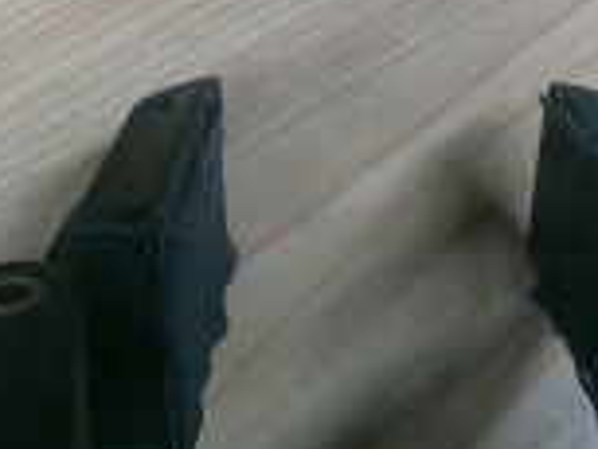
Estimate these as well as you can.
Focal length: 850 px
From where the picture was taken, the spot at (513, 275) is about 0.109 meters away.
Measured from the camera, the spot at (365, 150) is 0.115 meters away.
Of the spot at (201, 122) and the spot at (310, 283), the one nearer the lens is the spot at (201, 122).
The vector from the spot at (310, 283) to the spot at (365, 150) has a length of 0.020 meters.
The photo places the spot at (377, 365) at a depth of 0.105 meters.
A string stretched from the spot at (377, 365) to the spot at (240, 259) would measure 0.021 meters.
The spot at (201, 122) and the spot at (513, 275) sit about 0.047 meters from each other.
